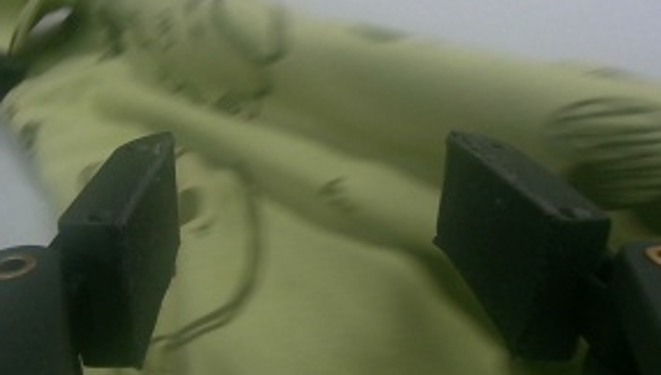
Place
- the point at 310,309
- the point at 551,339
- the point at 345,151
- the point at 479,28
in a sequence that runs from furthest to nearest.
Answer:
the point at 479,28
the point at 345,151
the point at 310,309
the point at 551,339

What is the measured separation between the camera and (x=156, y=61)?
21.8 centimetres

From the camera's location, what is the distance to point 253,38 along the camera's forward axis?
19.0 centimetres

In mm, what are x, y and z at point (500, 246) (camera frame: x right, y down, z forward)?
(29, 10, 91)

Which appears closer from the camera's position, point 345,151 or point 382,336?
point 382,336

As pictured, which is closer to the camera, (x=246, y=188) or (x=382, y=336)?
(x=382, y=336)

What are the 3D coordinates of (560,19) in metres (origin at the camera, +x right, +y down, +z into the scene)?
(0.106, -0.078, 0.245)

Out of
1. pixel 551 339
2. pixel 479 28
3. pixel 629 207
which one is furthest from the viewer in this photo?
pixel 479 28

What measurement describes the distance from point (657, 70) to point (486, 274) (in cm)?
17.5

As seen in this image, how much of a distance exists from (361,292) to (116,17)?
0.17m

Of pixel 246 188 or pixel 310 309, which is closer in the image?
pixel 310 309

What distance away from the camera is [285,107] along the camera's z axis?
0.19 metres

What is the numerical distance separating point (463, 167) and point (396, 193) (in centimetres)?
7.1

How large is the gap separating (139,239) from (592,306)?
0.231 ft

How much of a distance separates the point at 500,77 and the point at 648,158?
0.04 meters

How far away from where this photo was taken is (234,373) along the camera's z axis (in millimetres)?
140

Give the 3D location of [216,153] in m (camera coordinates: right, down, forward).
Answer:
(-0.046, -0.013, 0.196)

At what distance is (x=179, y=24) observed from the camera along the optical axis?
0.21 metres

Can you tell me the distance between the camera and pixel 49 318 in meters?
0.06

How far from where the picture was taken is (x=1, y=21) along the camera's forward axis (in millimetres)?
250

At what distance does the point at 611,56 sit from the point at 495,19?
0.05 meters

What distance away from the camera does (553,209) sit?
3.17 inches

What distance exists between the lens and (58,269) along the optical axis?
67mm
